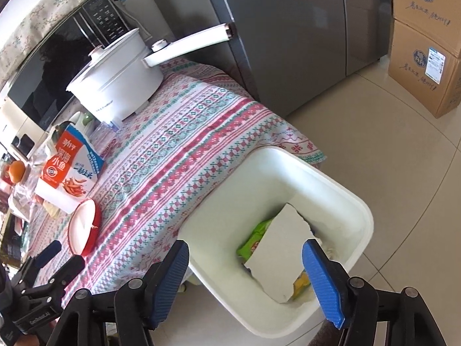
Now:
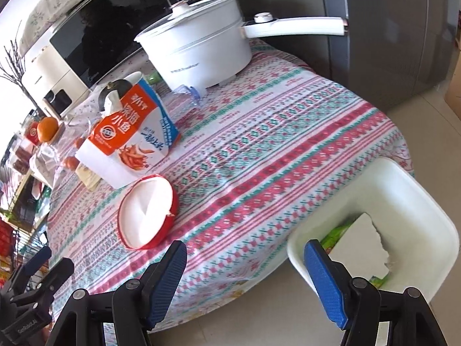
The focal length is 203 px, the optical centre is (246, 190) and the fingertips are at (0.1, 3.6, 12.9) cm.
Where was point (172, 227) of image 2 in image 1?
[98, 236]
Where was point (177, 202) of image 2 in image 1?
[100, 217]
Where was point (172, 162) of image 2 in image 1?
[100, 186]
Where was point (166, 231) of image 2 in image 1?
[94, 240]
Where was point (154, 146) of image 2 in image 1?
[85, 176]
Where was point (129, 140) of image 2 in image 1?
[67, 175]
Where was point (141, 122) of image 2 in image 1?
[73, 159]
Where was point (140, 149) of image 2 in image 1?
[76, 180]
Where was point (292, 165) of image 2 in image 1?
[168, 174]
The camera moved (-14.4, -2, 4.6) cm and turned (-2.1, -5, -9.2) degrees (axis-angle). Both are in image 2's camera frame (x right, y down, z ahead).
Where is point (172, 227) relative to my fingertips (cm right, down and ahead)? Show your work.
In image 1: (98, 236)
Lens distortion: too large to triangulate
Depth ~ 25.9 cm
Right of the camera ~ -10.0 cm
Down from the camera ~ 5.1 cm
Offset = (right, down, depth) - fingertips = (-10.0, 5.1, 25.9) - (0.1, 3.6, 12.9) = (-10.1, 1.5, 13.0) cm
Would closing now pinch that exact spot? no
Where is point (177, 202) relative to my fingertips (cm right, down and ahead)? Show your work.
In image 1: (100, 217)
Lens distortion: too large to triangulate
Depth ~ 26.7 cm
Right of the camera ~ -9.5 cm
Down from the camera ~ 1.6 cm
Offset = (right, down, depth) - fingertips = (-9.5, 1.6, 26.7) - (0.1, 3.6, 12.9) = (-9.6, -2.0, 13.8) cm
Would closing now pinch that exact spot? no
